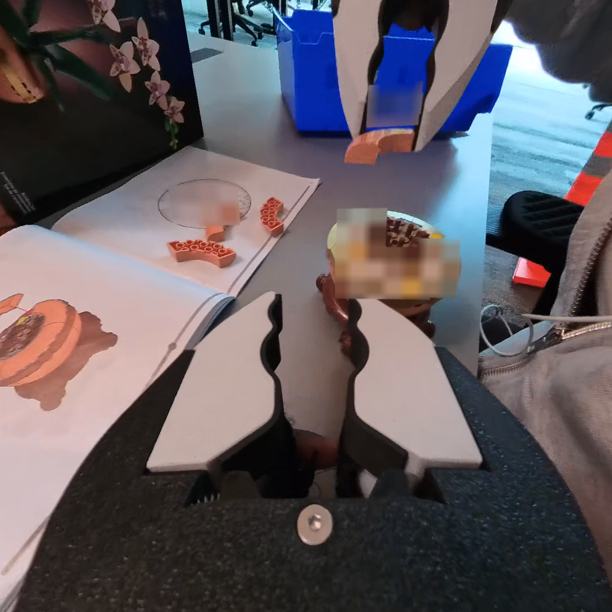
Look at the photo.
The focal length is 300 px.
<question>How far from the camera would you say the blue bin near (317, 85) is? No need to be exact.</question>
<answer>38 centimetres</answer>
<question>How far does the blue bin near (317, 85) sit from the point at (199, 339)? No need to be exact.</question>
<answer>35 centimetres</answer>
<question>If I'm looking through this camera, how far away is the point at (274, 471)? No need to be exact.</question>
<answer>16 centimetres</answer>
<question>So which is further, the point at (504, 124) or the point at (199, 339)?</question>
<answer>the point at (504, 124)</answer>
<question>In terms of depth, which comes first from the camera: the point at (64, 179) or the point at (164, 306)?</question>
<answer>the point at (164, 306)</answer>
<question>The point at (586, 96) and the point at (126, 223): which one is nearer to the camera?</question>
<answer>the point at (126, 223)</answer>
